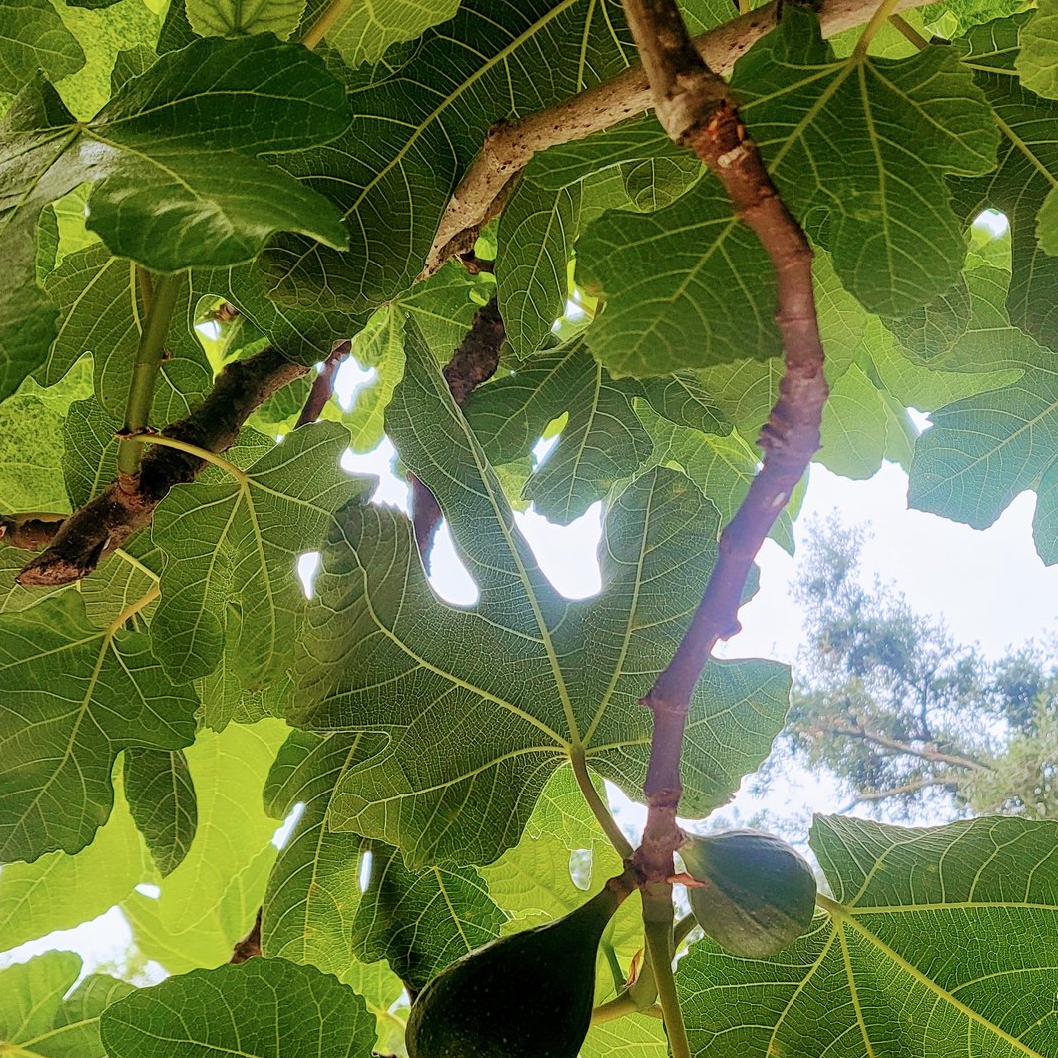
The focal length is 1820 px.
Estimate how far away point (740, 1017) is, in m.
0.727
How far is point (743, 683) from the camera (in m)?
0.749
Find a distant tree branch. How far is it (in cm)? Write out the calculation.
Location: (162, 470)
Endpoints: (27, 587), (284, 354)
Span in the image = √((284 - 27)² + (587 - 354)²) = 347 px
Physical span ≈ 13.3 cm
Depth = focal length · physical span / span in the image = 1820 · 13.3 / 347 = 69.8 cm
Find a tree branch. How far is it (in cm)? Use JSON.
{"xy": [834, 18], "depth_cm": 62.1}
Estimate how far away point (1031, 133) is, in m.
0.736
